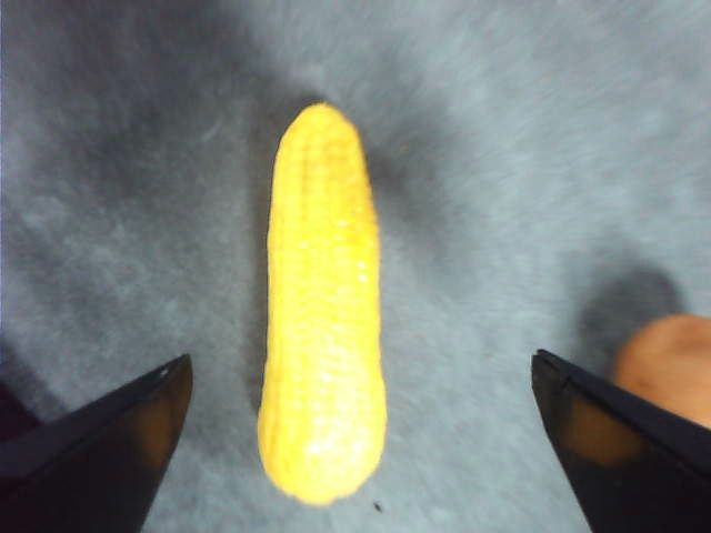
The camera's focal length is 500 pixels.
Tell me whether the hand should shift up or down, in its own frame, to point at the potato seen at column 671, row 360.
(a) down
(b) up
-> (a) down
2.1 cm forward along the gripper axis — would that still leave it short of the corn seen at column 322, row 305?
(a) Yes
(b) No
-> (a) Yes
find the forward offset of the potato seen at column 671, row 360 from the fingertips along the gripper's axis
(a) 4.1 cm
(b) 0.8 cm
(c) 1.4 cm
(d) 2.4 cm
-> (a) 4.1 cm
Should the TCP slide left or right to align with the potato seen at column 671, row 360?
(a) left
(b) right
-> (b) right
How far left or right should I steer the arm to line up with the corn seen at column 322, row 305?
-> Left by 1.4 cm
